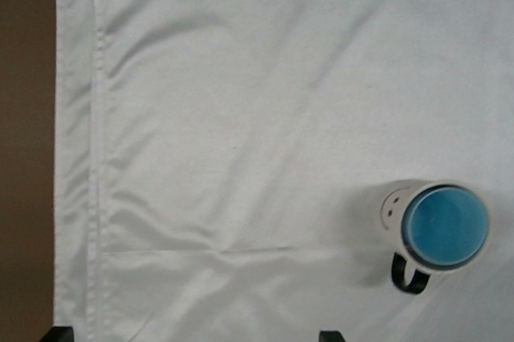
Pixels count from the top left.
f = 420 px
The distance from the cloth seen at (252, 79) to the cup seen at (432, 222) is 10 inches.
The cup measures 4 inches across.
